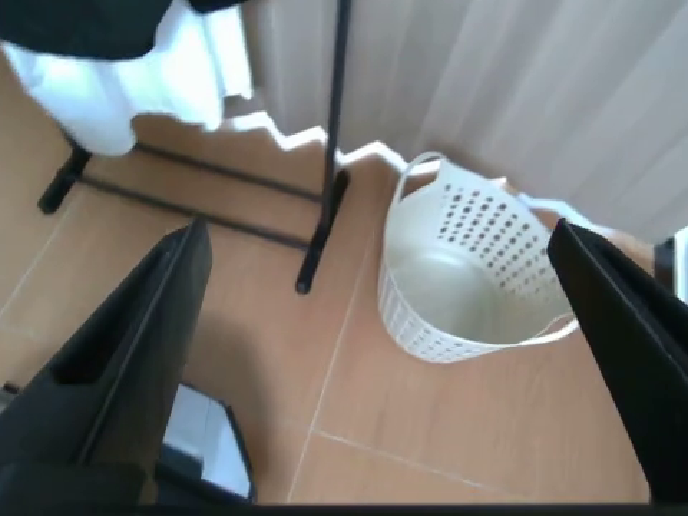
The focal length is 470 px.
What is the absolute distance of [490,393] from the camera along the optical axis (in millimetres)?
1152

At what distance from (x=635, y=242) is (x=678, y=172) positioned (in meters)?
0.322

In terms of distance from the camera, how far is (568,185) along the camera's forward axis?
1267mm

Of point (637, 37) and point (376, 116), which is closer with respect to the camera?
point (637, 37)

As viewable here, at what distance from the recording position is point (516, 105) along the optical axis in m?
1.079

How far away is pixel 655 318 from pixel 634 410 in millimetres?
23

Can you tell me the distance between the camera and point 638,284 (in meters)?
0.118

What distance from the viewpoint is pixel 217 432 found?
822 millimetres

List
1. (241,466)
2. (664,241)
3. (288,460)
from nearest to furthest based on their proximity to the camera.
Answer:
(241,466) → (288,460) → (664,241)

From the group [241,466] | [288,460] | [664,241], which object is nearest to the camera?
[241,466]

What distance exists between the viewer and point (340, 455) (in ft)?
3.487

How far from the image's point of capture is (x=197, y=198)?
131.9 cm

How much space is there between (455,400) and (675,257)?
0.754 metres

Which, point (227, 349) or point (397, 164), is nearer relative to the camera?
point (227, 349)

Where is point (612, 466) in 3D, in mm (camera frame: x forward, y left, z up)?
(1107, -653, -507)

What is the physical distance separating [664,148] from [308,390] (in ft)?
3.307

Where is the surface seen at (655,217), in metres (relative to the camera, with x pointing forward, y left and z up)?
(1.266, -0.866, 0.114)

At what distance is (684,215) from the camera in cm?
122.3

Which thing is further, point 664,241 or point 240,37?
point 664,241

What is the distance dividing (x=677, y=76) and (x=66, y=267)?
57.36 inches

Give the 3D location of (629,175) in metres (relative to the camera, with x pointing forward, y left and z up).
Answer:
(1.164, -0.730, 0.211)

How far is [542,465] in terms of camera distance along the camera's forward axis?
43.09 inches

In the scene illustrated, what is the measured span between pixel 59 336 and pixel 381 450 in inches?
32.21
